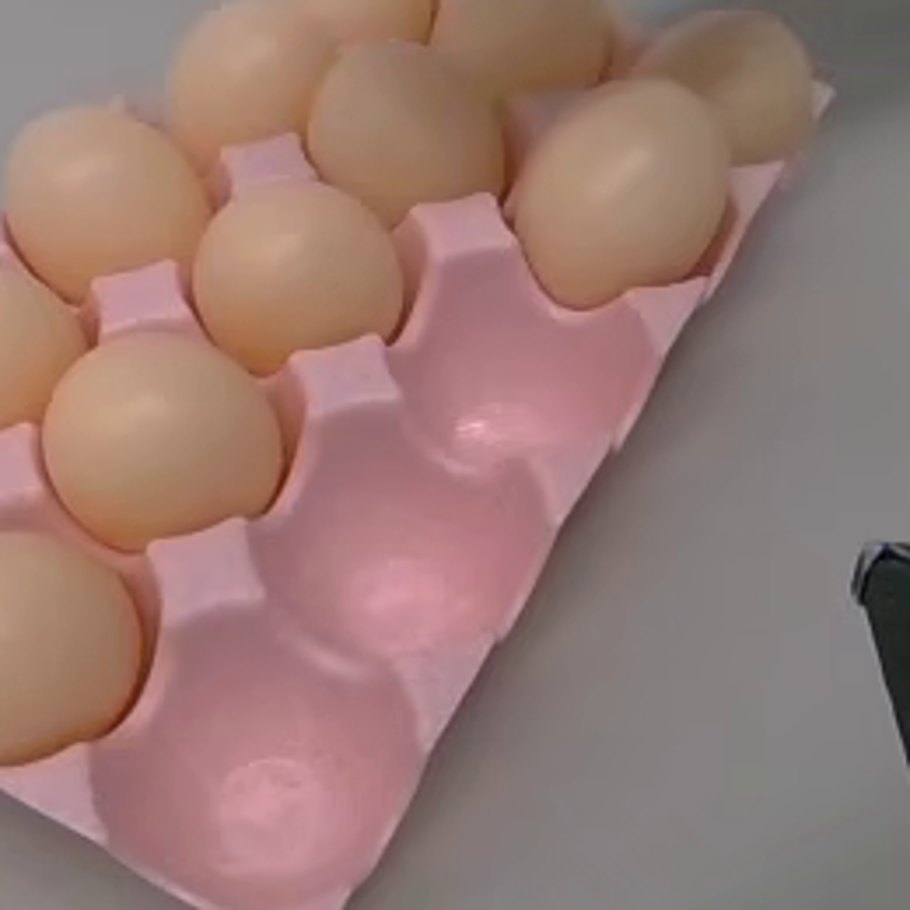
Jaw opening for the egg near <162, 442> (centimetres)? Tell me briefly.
In reality, the egg near <162, 442> is 3.8 centimetres wide.
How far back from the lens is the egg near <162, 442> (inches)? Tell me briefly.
Seen from the camera, the egg near <162, 442> lies at a depth of 8.9 inches.
